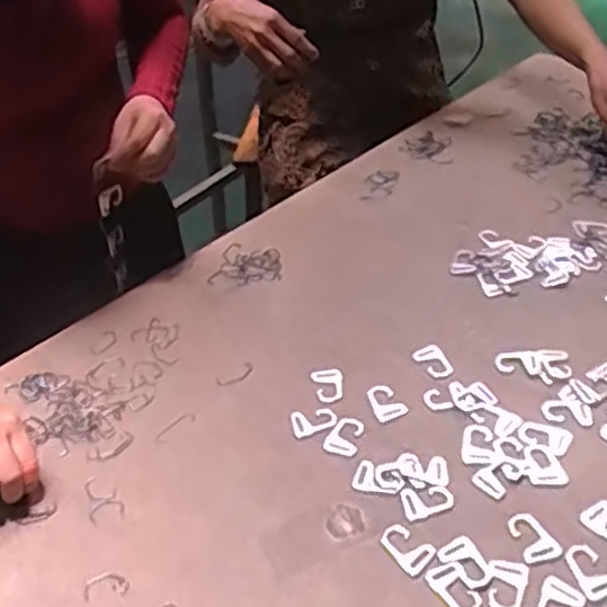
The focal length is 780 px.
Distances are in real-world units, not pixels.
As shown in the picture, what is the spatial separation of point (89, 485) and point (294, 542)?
0.20m

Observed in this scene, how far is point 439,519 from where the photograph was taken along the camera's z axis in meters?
0.66

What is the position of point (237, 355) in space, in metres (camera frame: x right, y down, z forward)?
(-0.071, 0.055, 0.828)

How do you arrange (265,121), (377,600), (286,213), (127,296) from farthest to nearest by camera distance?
1. (265,121)
2. (286,213)
3. (127,296)
4. (377,600)

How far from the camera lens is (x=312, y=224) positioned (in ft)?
3.37

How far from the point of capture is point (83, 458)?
72.3 centimetres

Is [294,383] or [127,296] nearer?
[294,383]

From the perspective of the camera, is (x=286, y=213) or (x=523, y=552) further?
(x=286, y=213)

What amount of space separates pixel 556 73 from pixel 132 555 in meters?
1.17

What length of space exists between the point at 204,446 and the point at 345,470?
135 millimetres

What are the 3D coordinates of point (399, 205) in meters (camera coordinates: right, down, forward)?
(0.131, -0.135, 1.070)

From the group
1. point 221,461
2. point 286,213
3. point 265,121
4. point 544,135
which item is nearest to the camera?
point 221,461

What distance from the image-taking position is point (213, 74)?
7.771 feet

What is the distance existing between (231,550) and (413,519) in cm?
15.4

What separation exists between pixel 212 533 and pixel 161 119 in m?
0.46

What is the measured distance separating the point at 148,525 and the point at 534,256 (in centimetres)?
56.5

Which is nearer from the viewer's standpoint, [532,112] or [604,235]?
[604,235]

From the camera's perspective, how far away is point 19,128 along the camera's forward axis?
0.94m

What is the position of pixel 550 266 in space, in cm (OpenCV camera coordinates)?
(29.1, -4.5, 93.8)

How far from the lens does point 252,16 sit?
3.835 ft

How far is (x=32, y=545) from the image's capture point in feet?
2.14

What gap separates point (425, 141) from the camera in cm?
122.0

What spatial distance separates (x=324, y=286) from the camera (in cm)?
92.4
